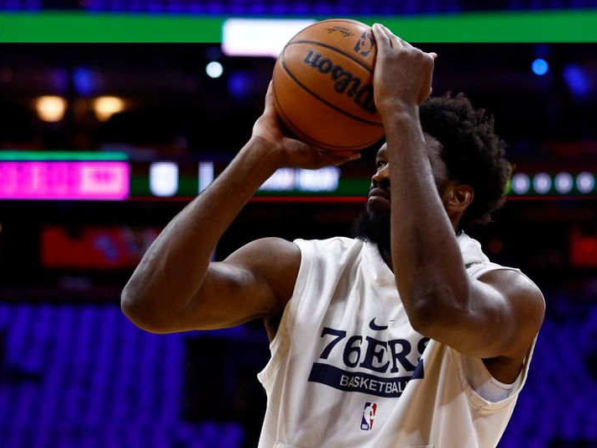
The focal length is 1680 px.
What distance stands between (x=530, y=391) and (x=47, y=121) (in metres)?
6.75

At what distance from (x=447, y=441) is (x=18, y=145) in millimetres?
14524

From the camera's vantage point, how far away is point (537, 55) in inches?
694

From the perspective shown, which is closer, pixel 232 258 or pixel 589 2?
pixel 232 258

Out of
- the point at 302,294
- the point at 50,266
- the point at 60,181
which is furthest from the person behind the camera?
the point at 50,266

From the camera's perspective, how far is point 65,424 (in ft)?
48.1

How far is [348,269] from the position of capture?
455cm

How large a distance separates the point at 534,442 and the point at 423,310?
423 inches

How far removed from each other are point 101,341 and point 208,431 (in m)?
2.31

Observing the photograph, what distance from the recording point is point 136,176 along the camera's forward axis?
14.4 metres

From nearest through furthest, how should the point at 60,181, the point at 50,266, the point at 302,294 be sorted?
the point at 302,294
the point at 60,181
the point at 50,266

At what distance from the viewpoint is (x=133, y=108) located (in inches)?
775

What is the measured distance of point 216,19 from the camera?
51.6 feet

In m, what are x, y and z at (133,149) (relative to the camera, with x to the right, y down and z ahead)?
(-1.50, -0.68, 15.31)

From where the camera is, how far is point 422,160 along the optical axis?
3.78 metres

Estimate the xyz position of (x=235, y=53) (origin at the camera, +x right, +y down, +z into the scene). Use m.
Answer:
(-0.59, -1.61, 15.90)

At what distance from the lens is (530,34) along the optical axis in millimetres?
15388

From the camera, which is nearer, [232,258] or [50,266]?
[232,258]

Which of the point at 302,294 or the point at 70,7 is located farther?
the point at 70,7

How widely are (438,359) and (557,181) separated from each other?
10.4m

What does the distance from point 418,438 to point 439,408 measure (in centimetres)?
8

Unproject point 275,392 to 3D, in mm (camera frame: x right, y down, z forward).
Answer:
(-56, 418, 4176)

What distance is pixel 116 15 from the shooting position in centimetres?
1585
